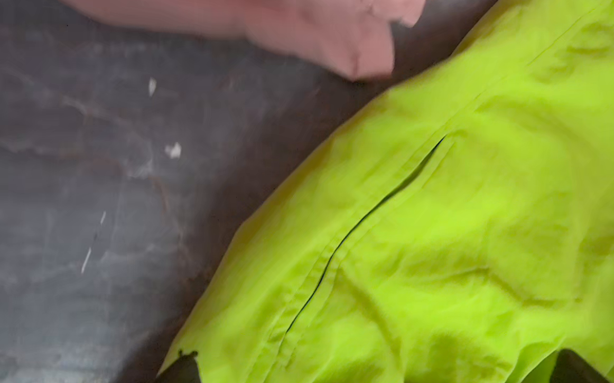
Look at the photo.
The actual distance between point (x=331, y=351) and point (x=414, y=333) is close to 2.3 inches.
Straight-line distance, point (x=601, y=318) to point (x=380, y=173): 9.5 inches.
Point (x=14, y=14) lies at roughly 6.6 inches from the camera.
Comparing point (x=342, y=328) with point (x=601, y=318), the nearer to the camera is point (x=342, y=328).
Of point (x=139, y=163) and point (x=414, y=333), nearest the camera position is point (x=139, y=163).
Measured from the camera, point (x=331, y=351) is 7.5 inches away.
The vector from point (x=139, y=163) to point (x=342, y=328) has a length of 4.9 inches.
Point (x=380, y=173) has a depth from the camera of 7.5 inches.
